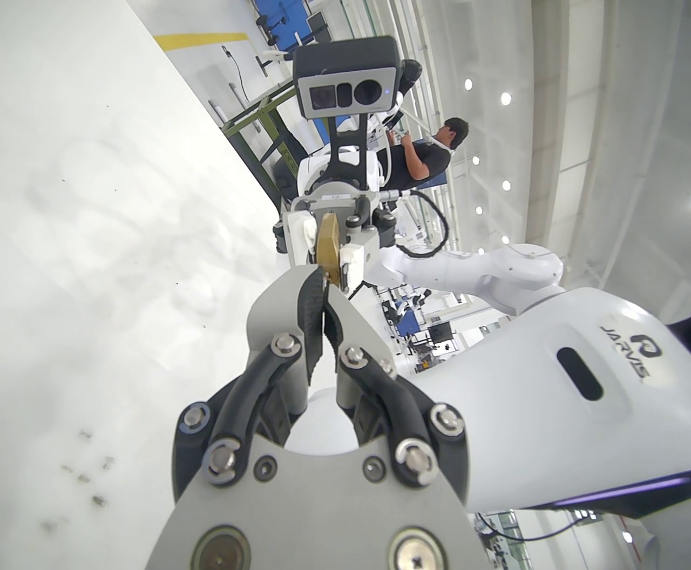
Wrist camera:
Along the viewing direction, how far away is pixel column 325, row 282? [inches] Around 5 inches
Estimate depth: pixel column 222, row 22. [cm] Around 277 centimetres
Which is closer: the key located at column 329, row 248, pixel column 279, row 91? The key located at column 329, row 248
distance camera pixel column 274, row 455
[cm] Around 6 centimetres
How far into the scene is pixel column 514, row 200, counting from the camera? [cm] Around 479 centimetres
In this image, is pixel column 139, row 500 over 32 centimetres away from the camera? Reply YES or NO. NO
